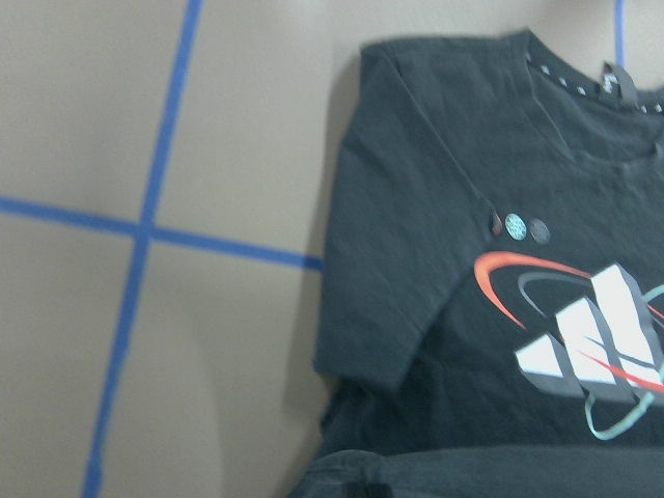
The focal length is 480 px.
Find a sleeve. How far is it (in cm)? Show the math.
Location: (409, 223)
Edges: (384, 391), (427, 119)
Size in pixels = sqrt((427 - 384)^2 + (391 - 119)^2) = 275 px
True size ≈ 21.2 cm
Depth = focal length * true size / size in pixels = 480 * 21.2 / 275 = 37.0 cm
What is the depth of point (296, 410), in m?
0.322
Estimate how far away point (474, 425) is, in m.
0.340
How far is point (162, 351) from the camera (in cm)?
30.6
